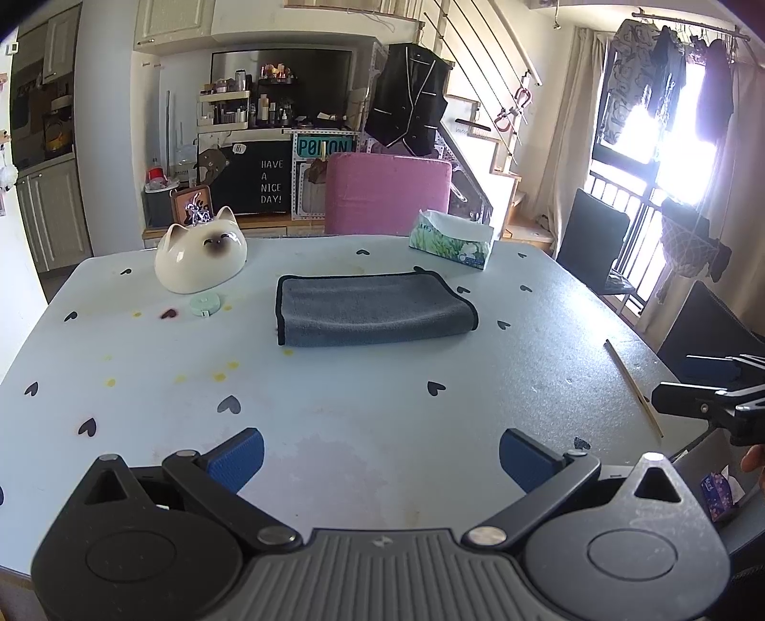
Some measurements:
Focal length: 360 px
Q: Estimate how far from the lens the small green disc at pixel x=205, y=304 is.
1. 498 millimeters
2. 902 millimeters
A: 1
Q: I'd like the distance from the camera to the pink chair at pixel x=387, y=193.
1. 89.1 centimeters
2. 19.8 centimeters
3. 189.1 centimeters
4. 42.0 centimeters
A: 3
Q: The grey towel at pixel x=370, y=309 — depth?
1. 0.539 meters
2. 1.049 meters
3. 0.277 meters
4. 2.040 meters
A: 1
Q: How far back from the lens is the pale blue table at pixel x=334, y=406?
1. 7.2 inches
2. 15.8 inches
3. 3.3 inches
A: 2
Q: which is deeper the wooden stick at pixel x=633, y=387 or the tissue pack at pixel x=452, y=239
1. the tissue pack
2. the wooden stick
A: 1
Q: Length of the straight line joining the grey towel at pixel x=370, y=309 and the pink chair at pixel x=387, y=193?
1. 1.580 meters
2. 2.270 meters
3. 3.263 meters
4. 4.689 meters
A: 1
